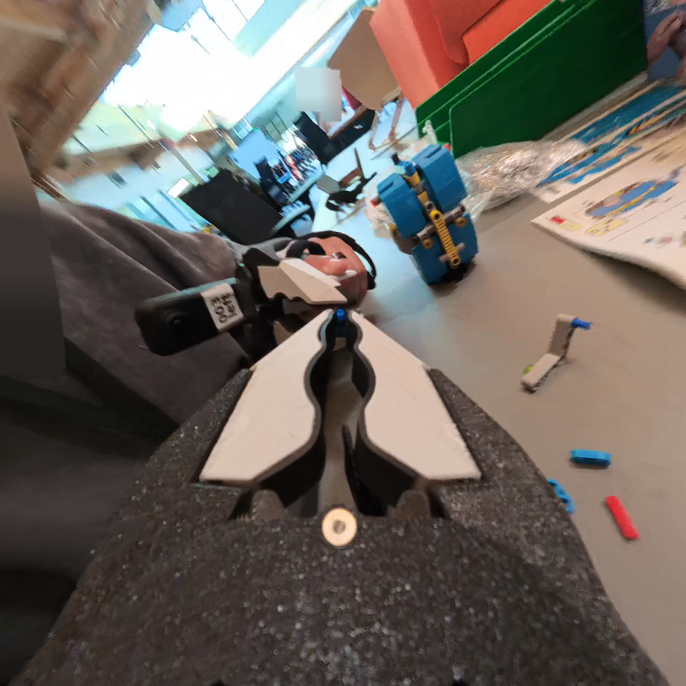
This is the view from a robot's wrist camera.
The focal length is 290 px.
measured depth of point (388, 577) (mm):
45
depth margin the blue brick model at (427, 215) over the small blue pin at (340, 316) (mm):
122
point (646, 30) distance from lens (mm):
310
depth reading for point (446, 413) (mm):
79
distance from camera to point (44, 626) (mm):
178
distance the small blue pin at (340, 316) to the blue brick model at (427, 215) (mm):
177
